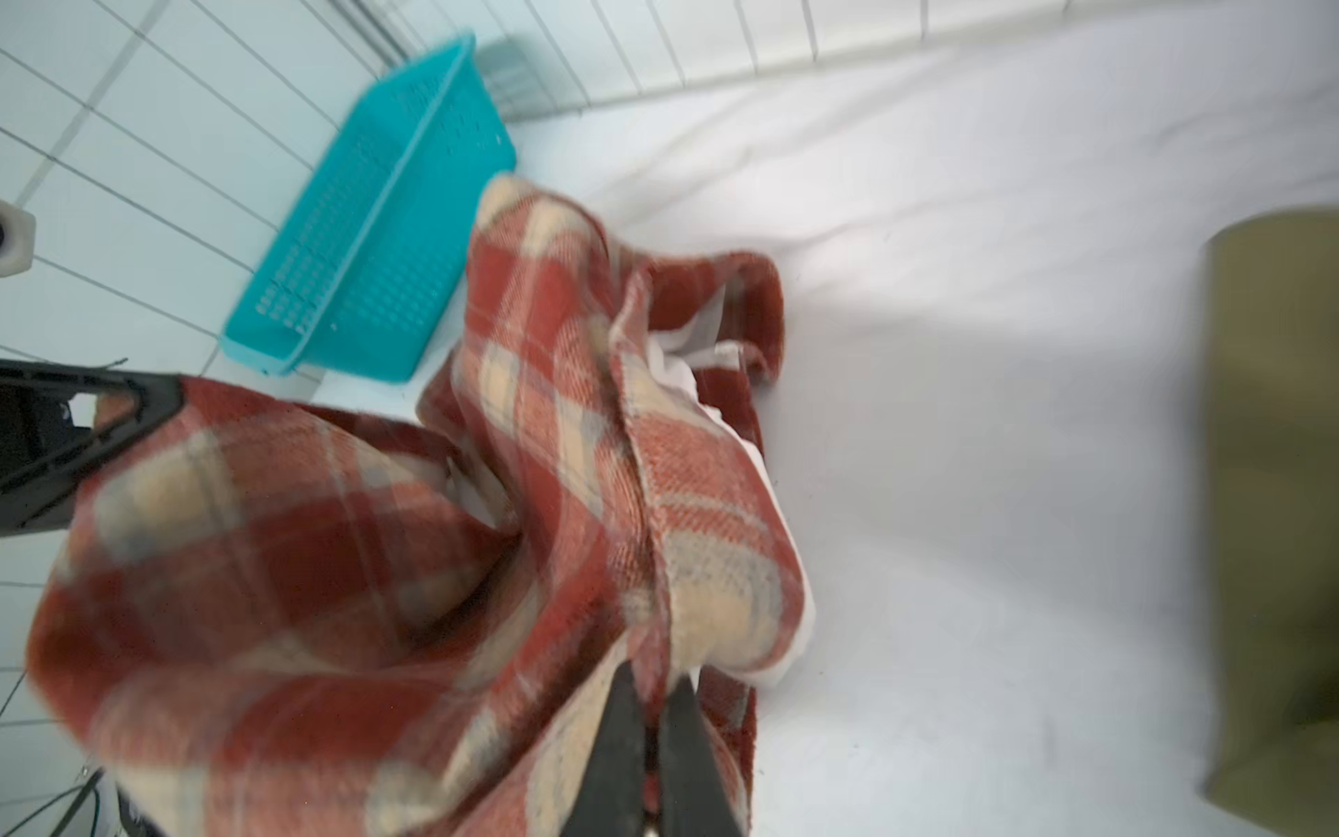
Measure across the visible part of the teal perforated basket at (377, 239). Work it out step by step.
True span ≈ 30.0 cm
Edges: (310, 364), (474, 63)
Apparent span = sqrt((474 - 310)^2 + (364 - 63)^2) = 343 px
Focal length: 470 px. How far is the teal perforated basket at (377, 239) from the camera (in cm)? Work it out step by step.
Distance from the camera = focal length * true span / apparent span = 470 * 30.0 / 343 = 41.1 cm
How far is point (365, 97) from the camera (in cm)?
56.6
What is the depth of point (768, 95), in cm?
35.9
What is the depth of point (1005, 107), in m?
0.259
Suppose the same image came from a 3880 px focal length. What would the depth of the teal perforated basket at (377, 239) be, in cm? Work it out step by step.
Distance from the camera = focal length * true span / apparent span = 3880 * 30.0 / 343 = 339.4 cm
